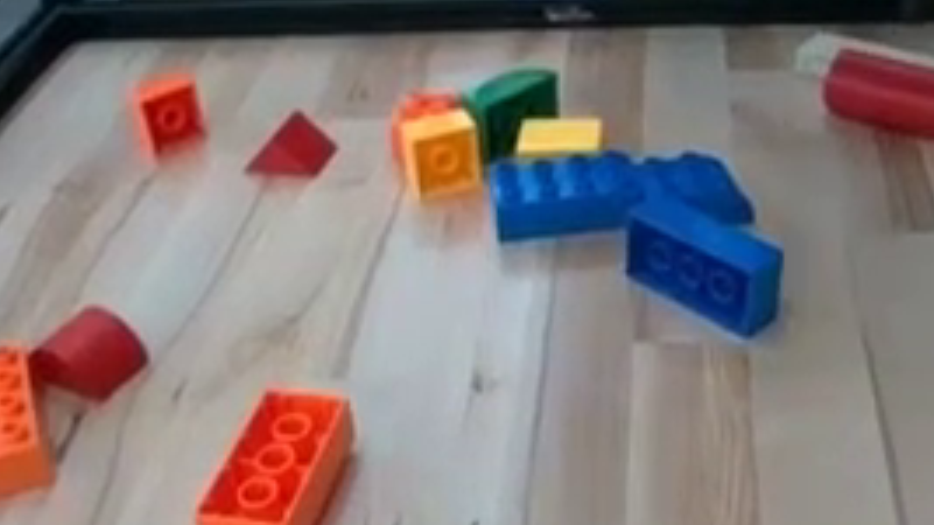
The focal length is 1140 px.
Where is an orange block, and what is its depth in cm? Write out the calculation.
Pixel: (274, 488)
Opposite edges: (232, 454), (329, 503)
Size in the image = √((329 − 232)² + (503 − 454)²) = 109 px
Real size ≈ 3.7 cm
Distance = focal length × real size / size in the image = 1140 × 3.7 / 109 = 38.7 cm
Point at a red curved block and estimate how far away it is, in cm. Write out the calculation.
Pixel: (85, 358)
Opposite edges: (56, 387), (128, 326)
Size in the image = √((128 − 56)² + (387 − 326)²) = 94 px
Real size ≈ 3.7 cm
Distance = focal length × real size / size in the image = 1140 × 3.7 / 94 = 44.9 cm
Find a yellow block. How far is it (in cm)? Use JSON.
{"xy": [554, 138], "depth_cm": 52.9}
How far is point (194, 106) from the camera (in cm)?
59.5
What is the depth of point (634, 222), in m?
0.460
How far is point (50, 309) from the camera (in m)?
0.497
